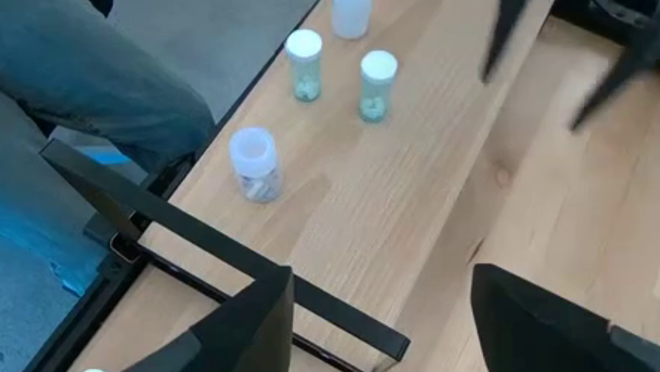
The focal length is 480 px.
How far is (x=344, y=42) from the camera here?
1.468 ft

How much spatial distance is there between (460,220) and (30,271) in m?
1.203

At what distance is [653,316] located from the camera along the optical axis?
0.382 metres

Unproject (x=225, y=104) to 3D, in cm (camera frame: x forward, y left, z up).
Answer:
(146.0, 31.2, 24.1)

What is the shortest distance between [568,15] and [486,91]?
17.9cm

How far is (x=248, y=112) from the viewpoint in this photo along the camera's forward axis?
1.356 ft

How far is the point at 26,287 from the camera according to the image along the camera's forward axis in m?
1.207

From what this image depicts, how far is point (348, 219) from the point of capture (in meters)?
0.372

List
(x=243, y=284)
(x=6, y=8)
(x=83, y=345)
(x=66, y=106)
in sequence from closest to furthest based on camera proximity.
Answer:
(x=243, y=284), (x=83, y=345), (x=6, y=8), (x=66, y=106)

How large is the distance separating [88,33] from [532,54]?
0.619 m

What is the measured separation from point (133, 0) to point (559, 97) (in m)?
1.569

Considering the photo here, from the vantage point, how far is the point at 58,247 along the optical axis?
29.78 inches

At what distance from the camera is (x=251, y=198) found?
37.4cm

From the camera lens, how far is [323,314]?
0.688 ft

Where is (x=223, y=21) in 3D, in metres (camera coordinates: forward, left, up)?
(1.605, 0.346, 0.537)

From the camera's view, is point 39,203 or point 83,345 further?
point 39,203

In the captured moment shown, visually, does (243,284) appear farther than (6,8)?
No

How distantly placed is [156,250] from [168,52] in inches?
52.69

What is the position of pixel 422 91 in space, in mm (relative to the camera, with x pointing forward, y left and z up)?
(424, -83, 83)

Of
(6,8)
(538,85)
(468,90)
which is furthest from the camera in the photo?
(6,8)

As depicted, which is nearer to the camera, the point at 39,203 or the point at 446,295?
the point at 446,295

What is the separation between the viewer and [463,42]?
0.449m

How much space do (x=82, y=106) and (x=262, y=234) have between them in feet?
1.801
